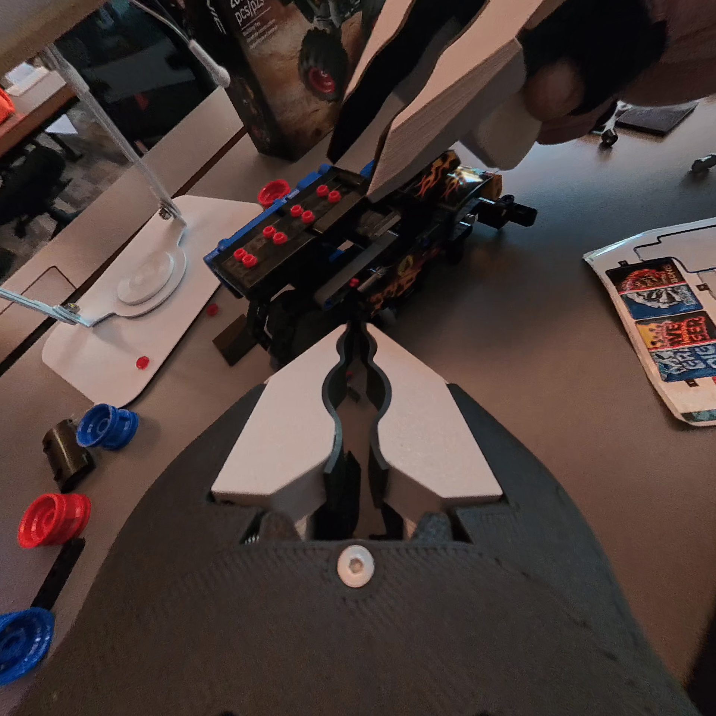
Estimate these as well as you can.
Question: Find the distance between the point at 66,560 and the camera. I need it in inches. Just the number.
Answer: 7.3

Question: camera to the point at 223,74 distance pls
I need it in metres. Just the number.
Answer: 0.194

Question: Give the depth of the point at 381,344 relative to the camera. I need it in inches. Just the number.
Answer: 4.5

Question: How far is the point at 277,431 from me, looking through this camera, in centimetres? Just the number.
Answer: 7.9

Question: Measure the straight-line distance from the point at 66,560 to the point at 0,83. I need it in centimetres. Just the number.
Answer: 206.1

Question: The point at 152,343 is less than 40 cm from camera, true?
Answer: yes

